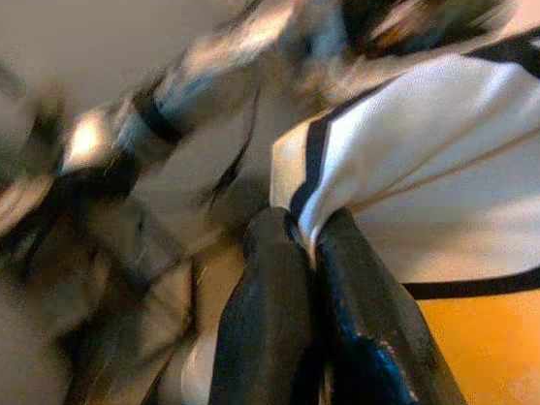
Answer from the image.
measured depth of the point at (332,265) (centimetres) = 6.8
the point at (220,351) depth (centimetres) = 6.4
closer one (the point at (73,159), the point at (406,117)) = point at (406,117)
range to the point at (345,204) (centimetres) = 8.8
